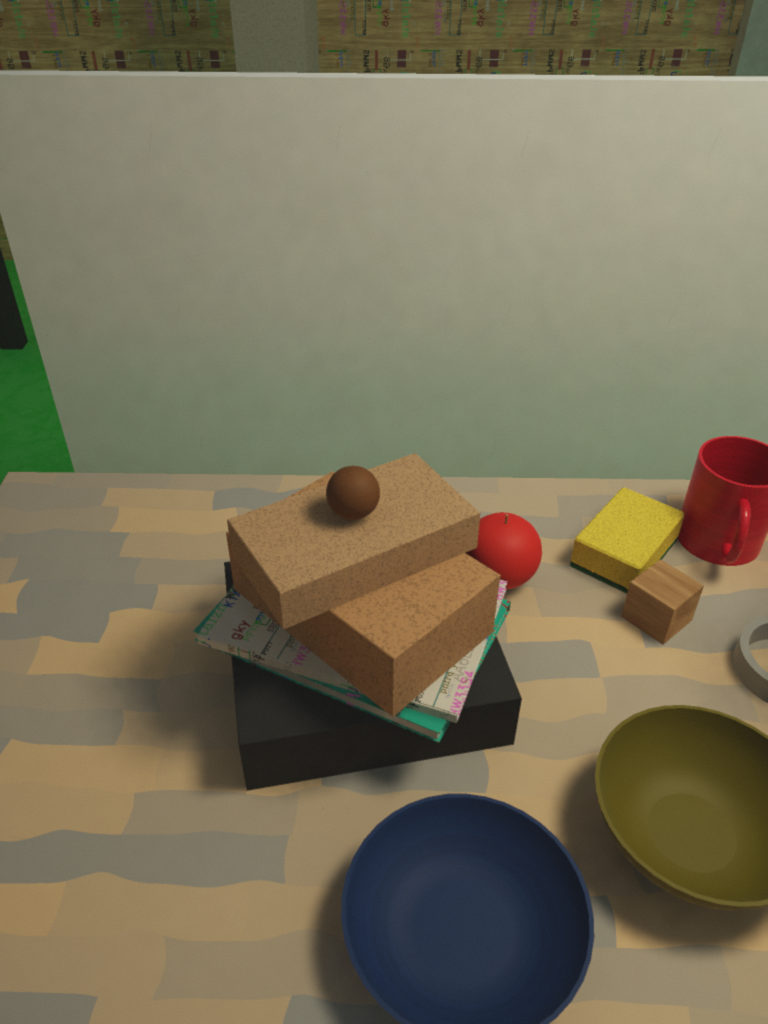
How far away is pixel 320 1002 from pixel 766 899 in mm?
294

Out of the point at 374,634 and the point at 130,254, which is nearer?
the point at 374,634

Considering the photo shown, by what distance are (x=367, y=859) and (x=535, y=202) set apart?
2.381 feet

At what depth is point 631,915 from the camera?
58.0 centimetres

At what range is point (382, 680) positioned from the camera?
591mm

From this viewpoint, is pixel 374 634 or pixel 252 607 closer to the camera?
pixel 374 634

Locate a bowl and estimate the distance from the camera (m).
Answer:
[467,915], 0.576 m

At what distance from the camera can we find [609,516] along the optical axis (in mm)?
854

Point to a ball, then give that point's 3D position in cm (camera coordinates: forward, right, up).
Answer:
(353, 492), at (59.4, -2.2, 1.4)

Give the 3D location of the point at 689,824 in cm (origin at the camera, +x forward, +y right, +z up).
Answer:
(62.9, 23.0, -23.5)

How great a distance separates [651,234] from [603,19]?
2461 mm

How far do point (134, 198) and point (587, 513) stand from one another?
2.050 feet

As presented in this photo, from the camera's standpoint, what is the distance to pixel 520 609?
80.6cm

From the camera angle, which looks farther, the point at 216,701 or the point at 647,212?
the point at 647,212

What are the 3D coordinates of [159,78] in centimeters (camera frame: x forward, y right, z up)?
(87.7, -23.5, 45.5)

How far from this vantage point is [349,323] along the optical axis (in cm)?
105.3

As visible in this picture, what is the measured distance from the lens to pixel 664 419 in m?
1.138

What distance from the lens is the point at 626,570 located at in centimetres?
80.7

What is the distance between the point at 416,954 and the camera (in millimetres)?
556
